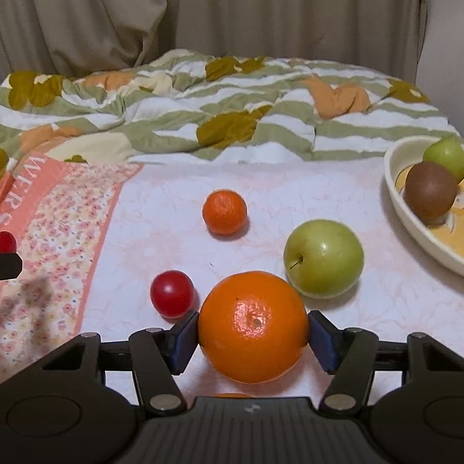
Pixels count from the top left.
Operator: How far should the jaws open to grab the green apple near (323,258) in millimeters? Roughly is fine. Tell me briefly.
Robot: 54 millimeters
